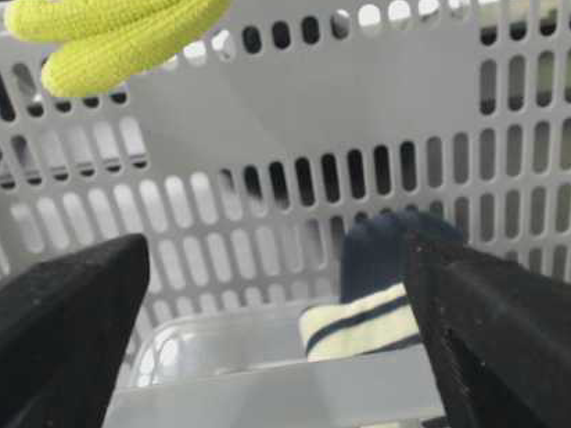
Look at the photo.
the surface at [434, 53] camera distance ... 47.4 cm.
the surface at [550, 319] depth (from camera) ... 10.2 cm.
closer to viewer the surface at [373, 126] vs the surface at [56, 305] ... The surface at [56, 305].
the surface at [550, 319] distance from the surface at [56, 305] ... 5.7 cm.
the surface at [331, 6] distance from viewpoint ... 45.7 cm.
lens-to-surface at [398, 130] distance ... 49.9 cm.
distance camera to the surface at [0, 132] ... 49.2 cm.
